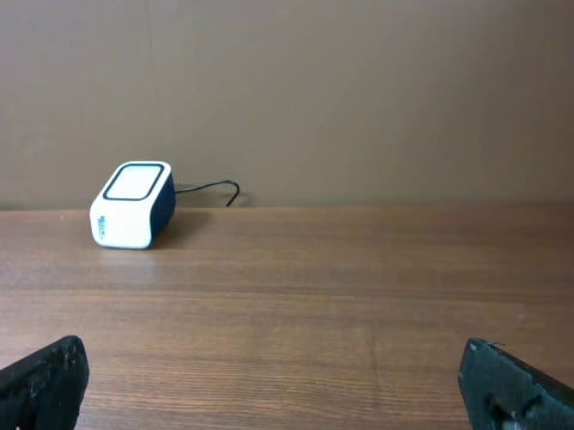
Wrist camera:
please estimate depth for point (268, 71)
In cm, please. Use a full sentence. Judging by eye, point (268, 71) is 57.0cm from the camera.
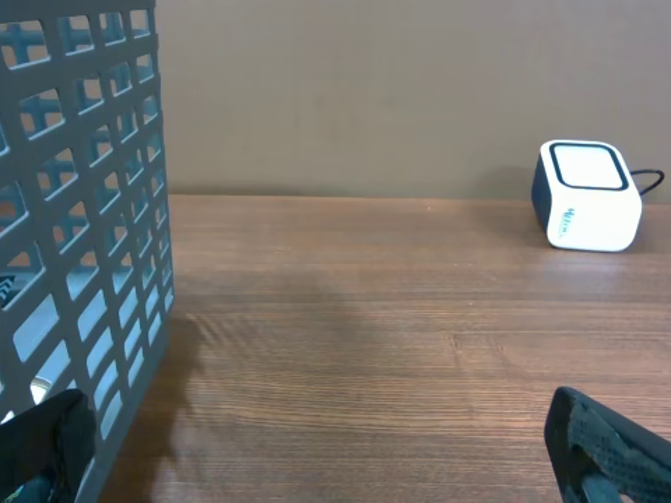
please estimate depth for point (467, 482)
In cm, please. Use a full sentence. Judging by eye, point (467, 482) is 26.8cm from the camera.
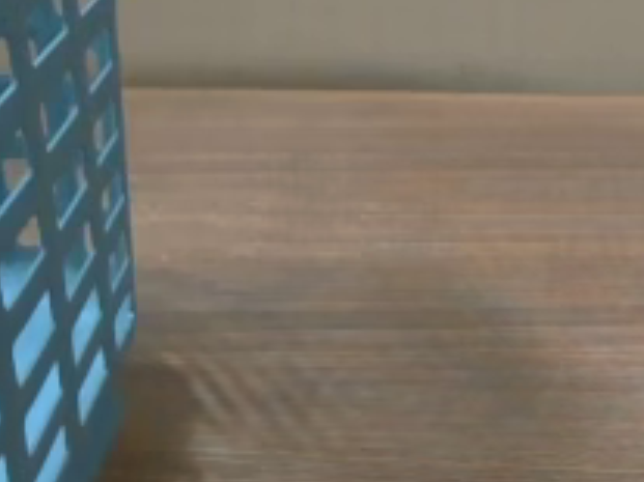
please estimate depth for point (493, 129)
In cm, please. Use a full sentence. Judging by eye, point (493, 129) is 57.5cm from the camera.
